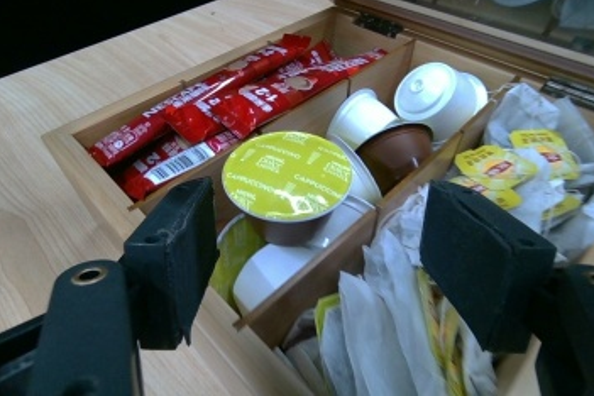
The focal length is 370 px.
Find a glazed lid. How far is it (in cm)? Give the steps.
Location: (288, 170)
Edge pixels: (222, 176), (351, 176)
Apparent span = 351 - 222 = 129 px
Physical span: about 5.3 cm
Distance from the camera = focal length * physical span / apparent span = 370 * 5.3 / 129 = 15.2 cm
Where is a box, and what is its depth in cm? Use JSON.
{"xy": [449, 43], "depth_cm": 23.3}
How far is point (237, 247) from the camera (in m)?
0.16
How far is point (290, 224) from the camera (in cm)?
14.5
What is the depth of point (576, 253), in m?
0.14
